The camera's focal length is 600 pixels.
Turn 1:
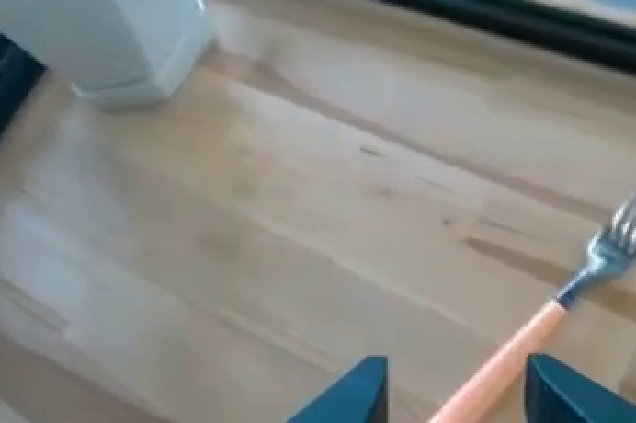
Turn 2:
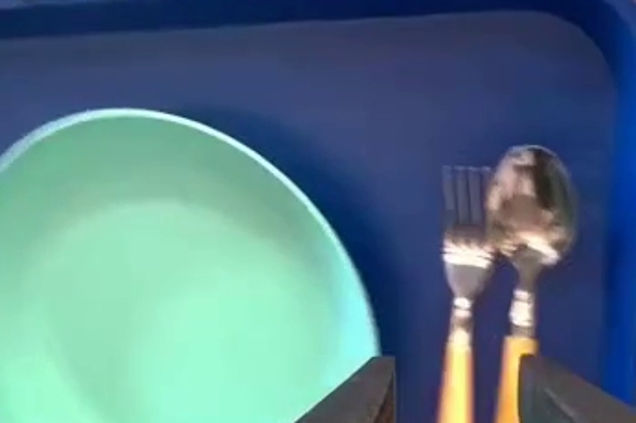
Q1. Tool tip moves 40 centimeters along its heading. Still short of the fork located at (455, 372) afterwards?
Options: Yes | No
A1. No

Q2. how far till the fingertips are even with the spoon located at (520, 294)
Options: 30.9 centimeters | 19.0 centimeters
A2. 19.0 centimeters

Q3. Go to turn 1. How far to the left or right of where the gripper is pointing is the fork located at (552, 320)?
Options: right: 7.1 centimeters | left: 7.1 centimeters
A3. right: 7.1 centimeters

